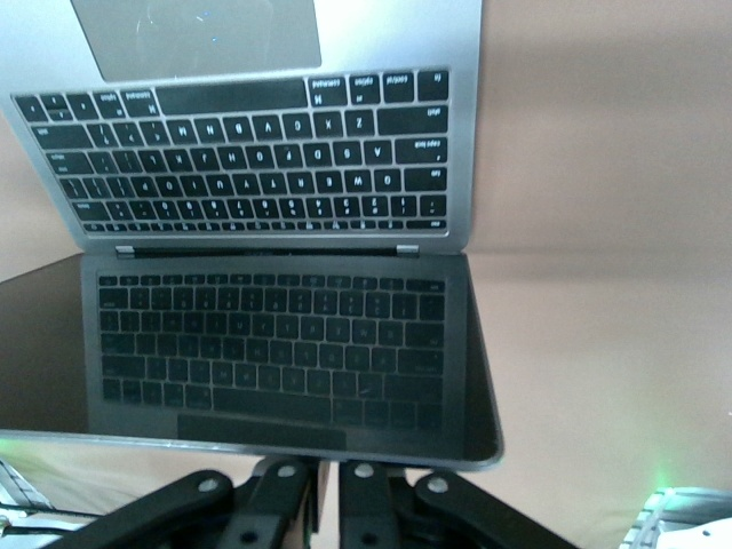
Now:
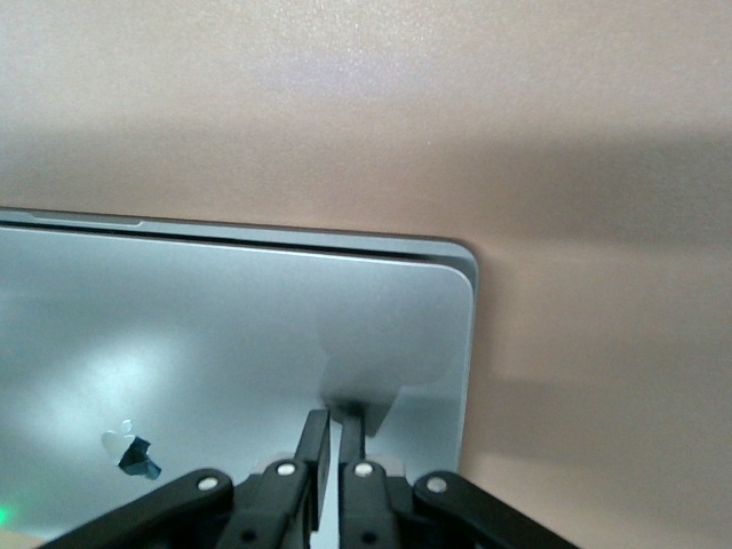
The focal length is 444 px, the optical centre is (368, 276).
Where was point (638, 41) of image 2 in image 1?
out of view
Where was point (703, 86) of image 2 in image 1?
out of view
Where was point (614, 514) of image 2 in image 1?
[591, 90]
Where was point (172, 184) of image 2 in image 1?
out of view
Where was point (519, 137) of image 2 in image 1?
out of view
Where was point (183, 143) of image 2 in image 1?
out of view
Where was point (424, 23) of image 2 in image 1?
out of view
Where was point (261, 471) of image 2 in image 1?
on the gripper
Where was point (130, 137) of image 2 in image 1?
out of view
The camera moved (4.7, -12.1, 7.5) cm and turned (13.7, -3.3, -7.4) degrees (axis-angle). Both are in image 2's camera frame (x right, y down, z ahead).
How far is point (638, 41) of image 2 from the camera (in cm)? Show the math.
Same point in image 1: out of view, so can't triangulate
Depth ≈ 11.9 cm
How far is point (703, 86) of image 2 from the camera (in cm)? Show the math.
Same point in image 1: out of view, so can't triangulate
Depth ≈ 11.9 cm
